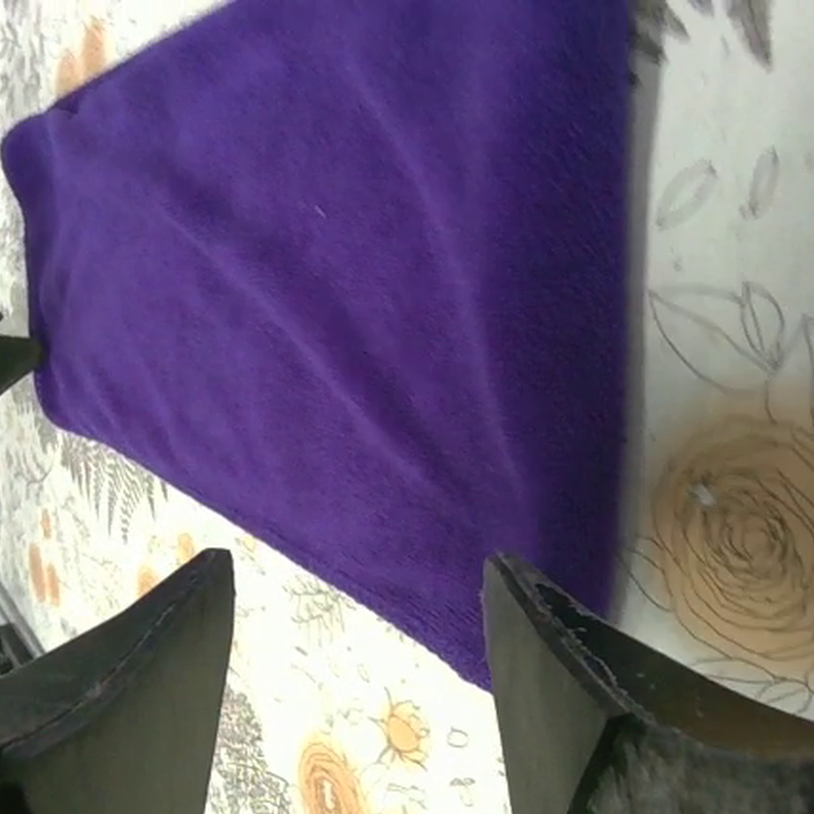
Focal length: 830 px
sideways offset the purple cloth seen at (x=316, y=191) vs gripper 0.4 in left
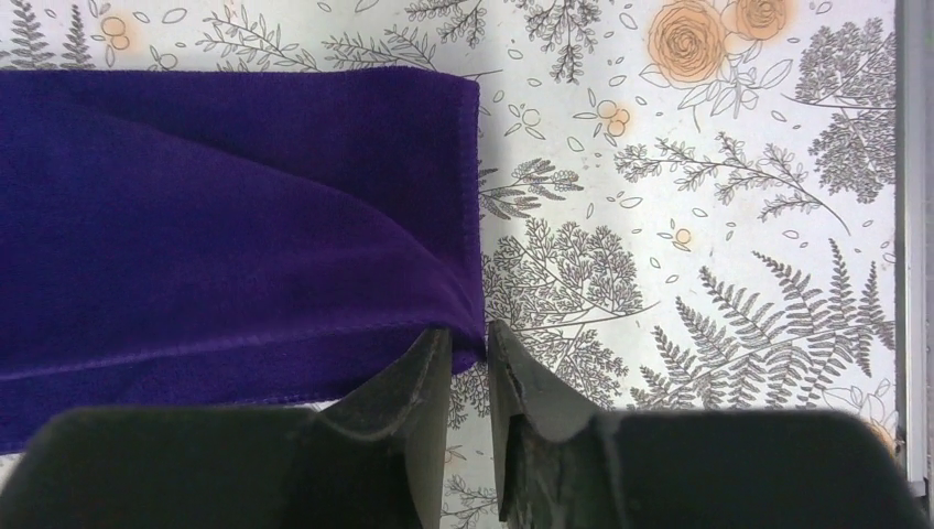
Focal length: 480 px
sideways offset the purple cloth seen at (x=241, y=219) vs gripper 3.7 in left
